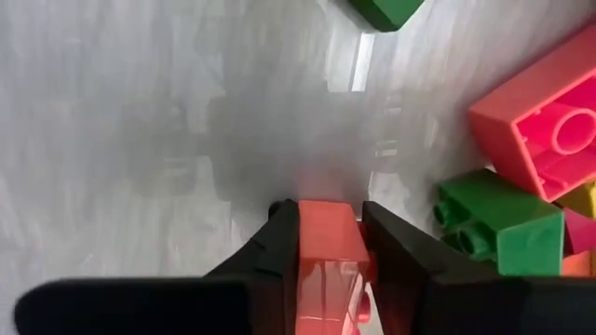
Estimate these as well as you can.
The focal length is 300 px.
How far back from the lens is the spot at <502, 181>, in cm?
That's 9.9cm.
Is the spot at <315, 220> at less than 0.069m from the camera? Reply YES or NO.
NO
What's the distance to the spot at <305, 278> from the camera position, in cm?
About 7.9cm from the camera.
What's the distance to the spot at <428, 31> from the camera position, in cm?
Roughly 8.8cm from the viewpoint.
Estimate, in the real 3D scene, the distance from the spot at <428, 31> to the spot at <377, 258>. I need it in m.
Roughly 0.068m in a straight line.
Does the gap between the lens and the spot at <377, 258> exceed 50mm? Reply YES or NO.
YES
